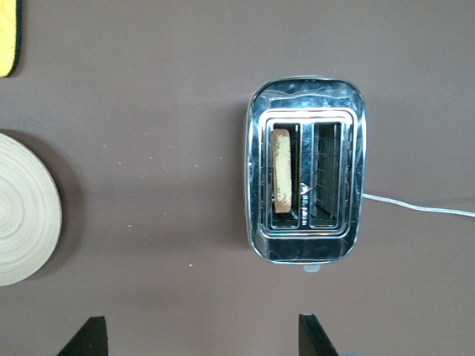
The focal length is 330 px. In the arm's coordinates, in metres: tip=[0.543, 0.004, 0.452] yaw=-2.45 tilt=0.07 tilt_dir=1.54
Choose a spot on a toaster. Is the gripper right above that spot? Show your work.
Toaster: pixel (305, 180)
Where the gripper would land: (228, 192)
Gap right in the picture ≈ 0.106 m
Gap up in the picture ≈ 0.041 m
Picture right, in the arm's axes = (cos(yaw), sin(yaw)) = (cos(-2.45), sin(-2.45)) = (-0.770, -0.638)
Picture up, in the arm's axes = (-sin(yaw), cos(yaw)) = (0.638, -0.770)
Move = gap right × picture right + gap up × picture up = 0.106 × (-0.770, -0.638) + 0.041 × (0.638, -0.770) = (-0.055, -0.099) m
New position = tip + move = (0.543, 0.004) + (-0.055, -0.099) = (0.488, -0.095) m
Length of the move = √((-0.055)² + (-0.099)²) = 0.113 m
Lined up (within 0.02 m)? 0.113 ≥ 0.02, so no
